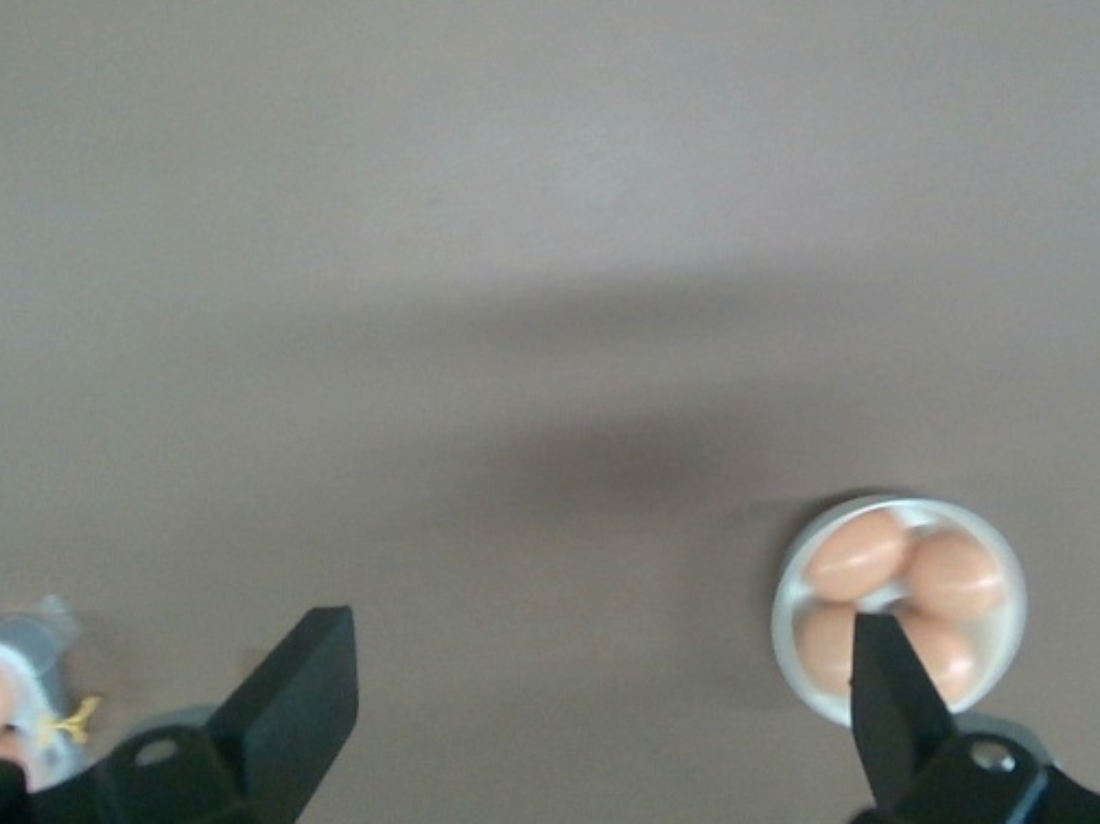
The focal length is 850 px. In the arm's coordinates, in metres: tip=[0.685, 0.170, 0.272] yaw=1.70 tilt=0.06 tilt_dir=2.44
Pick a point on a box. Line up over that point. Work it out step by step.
Box: at (12, 685)
Going straight down, the gripper lands at: (618, 398)
Error right in the image ≈ -0.297 m
Error up in the image ≈ -0.131 m
Image right, in the arm's axes = (cos(yaw), sin(yaw)) = (cos(1.70), sin(1.70)) = (-0.129, 0.992)
Image up, in the arm's axes = (-sin(yaw), cos(yaw)) = (-0.992, -0.129)
Move = error right × image right + error up × image up = -0.297 × (-0.129, 0.992) + (-0.131) × (-0.992, -0.129) = (0.168, -0.278) m
New position = tip + move = (0.685, 0.170) + (0.168, -0.278) = (0.853, -0.108) m
Length of the move = √(0.168² + (-0.278)²) = 0.325 m
Already lined up (within 0.02 m)? 0.325 ≥ 0.02, so no
